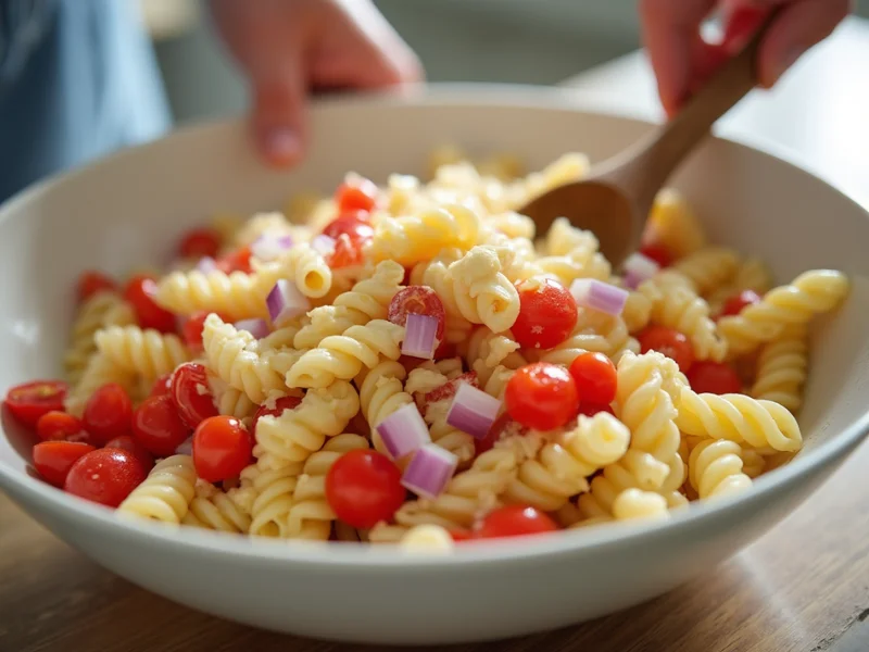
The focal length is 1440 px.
Q1. Quick one: depth of the spiral pasta piece at column 739, row 421, in millimeters?
A1. about 473 mm

Q2. Which has the lower depth value, the red tomato at column 364, row 488 or the wooden spoon?
A2. the red tomato

Q3. How much distance separates the camera from the diced red onion at column 429, row 471, in millimeters?
A3. about 446 mm

Q4. Tell which is farther away: the cherry tomato at column 514, row 523 or the surface at column 853, row 155.
A4. the surface at column 853, row 155

Q5. Is the surface at column 7, row 277 in front of the surface at column 221, row 158, as seen from the camera?
A5. yep

Q6. depth from camera for the surface at column 111, row 36
Report lengths in millimeters.
A6. about 809 mm

Q7. Please compute the straight-line distance between the wooden spoon at column 644, row 164 and the red tomato at column 364, row 488. Report lengths in millimeters.
A7. about 228 mm

